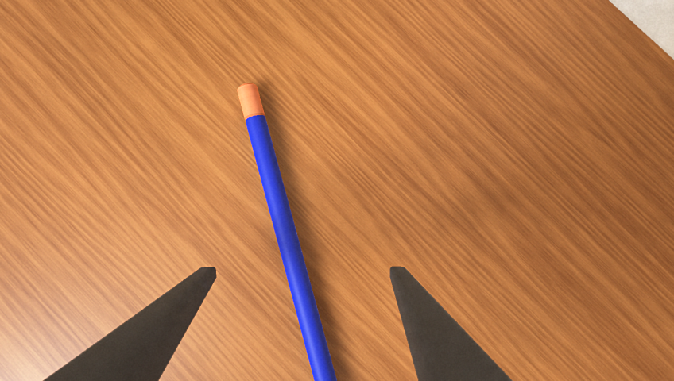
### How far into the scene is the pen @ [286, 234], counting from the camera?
about 0.145 m

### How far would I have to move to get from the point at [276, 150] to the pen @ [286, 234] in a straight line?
about 0.035 m

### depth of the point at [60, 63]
about 0.157 m

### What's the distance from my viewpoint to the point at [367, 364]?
about 0.148 m

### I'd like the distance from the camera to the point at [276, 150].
about 0.157 m

